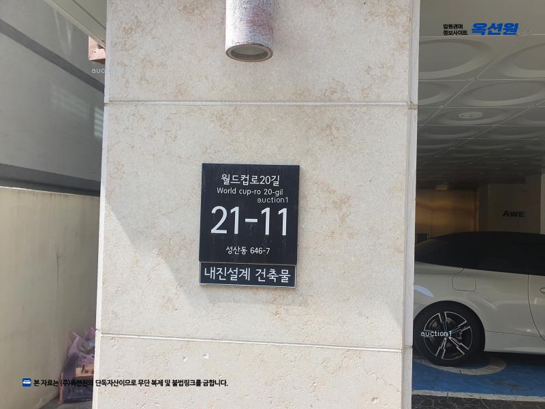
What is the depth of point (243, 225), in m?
1.03
